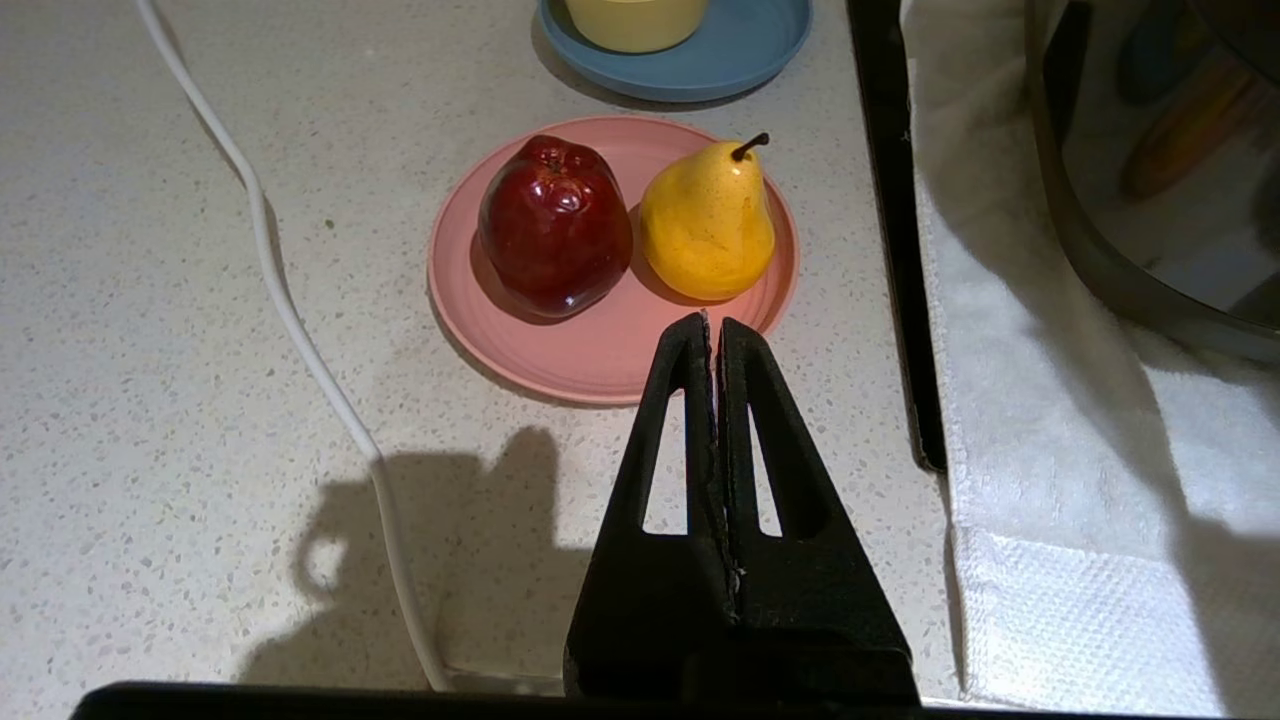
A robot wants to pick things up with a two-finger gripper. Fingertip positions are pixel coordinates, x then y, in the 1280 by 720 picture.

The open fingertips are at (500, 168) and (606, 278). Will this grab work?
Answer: Yes

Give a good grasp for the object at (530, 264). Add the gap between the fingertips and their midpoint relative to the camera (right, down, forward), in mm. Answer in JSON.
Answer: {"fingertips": [[477, 265], [635, 182]], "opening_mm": 89, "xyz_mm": [-39, -69, 310]}

